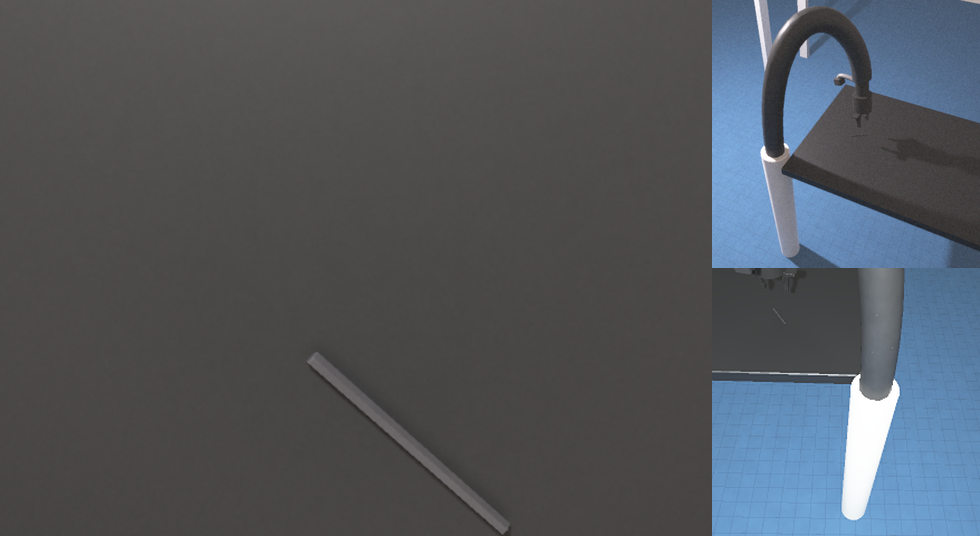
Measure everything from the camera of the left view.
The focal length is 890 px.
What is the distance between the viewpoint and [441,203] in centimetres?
17.9

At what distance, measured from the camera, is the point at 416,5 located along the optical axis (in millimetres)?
168

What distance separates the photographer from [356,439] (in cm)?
19.5

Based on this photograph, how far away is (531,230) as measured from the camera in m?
0.179

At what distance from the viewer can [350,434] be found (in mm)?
195

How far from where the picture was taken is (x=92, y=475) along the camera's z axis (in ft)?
0.661

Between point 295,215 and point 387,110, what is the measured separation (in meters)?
0.028

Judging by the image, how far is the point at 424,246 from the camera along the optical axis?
0.182 meters

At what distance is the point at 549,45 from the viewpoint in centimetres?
16.9

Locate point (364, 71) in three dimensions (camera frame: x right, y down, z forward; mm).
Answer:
(2, -37, 172)

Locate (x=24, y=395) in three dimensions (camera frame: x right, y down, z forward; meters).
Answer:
(-0.071, 0.028, 0.197)

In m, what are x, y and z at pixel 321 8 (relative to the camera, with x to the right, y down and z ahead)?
(-0.006, -0.048, 0.169)

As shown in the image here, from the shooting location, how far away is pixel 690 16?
165 millimetres
